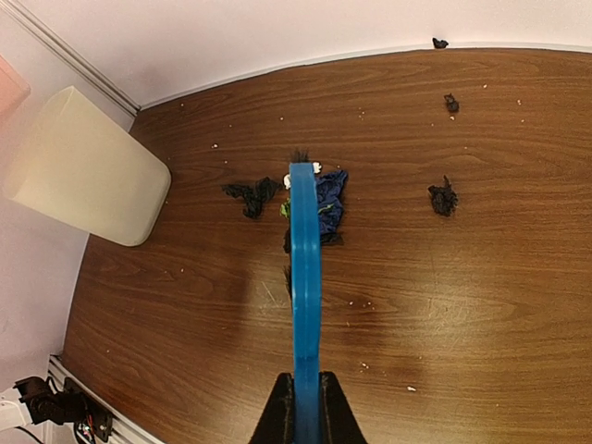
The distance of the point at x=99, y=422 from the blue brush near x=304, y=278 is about 629 mm.
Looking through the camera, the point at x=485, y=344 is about 282 mm away.
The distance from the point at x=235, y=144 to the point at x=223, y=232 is 168 mm.
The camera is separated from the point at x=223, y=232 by 478 mm.
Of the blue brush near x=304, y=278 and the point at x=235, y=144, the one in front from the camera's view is the blue brush near x=304, y=278.
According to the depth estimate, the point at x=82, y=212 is 414 mm from the camera.
